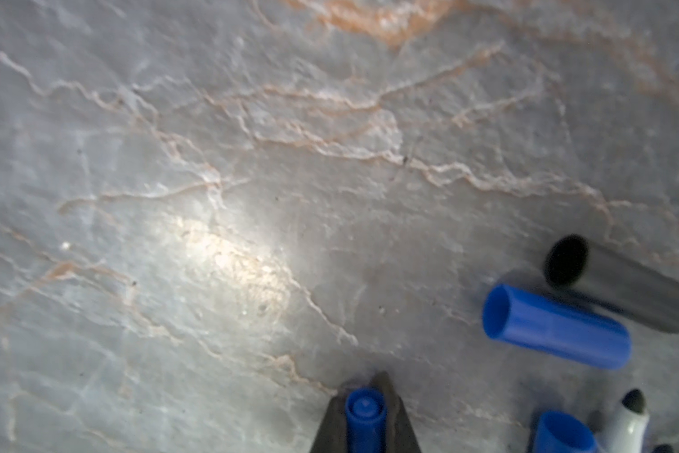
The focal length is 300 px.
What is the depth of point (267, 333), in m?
0.091
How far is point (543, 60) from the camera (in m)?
0.072
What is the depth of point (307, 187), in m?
0.080
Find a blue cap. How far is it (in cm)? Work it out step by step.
Pixel: (529, 321)
Edge pixels: (549, 353), (565, 305)
Size in pixels = √((565 - 549)² + (353 - 305)²) = 51 px
Physical size ≈ 1.2 cm
Depth = focal length × physical size / size in pixels = 300 × 1.2 / 51 = 7.1 cm
